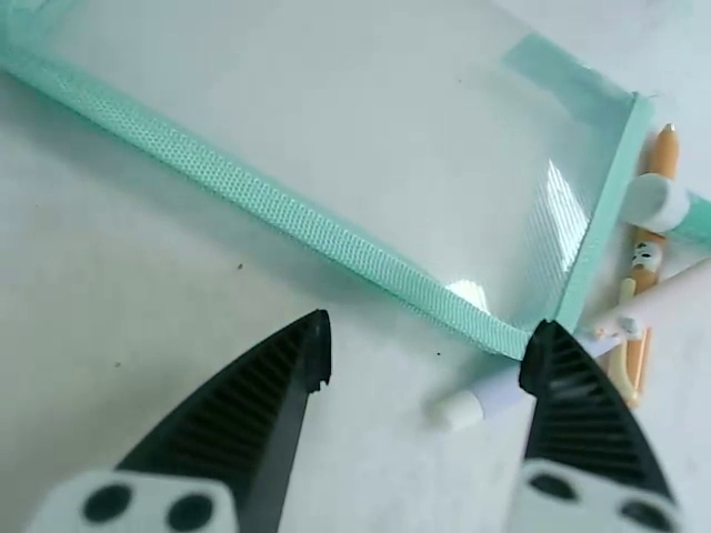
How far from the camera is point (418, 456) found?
16.9cm

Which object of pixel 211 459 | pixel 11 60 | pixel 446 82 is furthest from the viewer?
pixel 446 82

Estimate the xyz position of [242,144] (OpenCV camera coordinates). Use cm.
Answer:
(-4.6, -4.6, 18.7)

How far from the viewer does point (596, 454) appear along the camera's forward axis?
0.09 m

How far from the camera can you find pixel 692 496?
18.9 centimetres

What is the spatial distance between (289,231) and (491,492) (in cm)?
11.2

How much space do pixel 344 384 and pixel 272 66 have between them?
12.8cm

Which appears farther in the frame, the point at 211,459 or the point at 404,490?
the point at 404,490

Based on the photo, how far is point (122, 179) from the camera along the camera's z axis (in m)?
0.17

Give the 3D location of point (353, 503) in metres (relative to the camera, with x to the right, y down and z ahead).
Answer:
(-0.004, 0.075, 0.159)

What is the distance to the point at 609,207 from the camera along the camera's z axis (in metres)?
0.22

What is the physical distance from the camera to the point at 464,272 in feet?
0.64

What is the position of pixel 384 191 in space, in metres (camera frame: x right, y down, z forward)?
(0.007, -0.030, 0.196)

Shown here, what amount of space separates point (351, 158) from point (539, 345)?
109 mm

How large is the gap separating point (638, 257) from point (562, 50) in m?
0.11

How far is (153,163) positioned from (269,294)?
6.2 centimetres

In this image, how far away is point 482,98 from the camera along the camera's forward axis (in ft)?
0.73

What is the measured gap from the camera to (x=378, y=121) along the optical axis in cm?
20.6

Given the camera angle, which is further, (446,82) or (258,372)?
(446,82)

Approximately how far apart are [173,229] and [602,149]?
7.43 inches

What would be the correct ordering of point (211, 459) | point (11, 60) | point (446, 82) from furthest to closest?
point (446, 82)
point (11, 60)
point (211, 459)

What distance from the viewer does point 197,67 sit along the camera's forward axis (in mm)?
193

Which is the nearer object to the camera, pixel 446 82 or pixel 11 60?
pixel 11 60
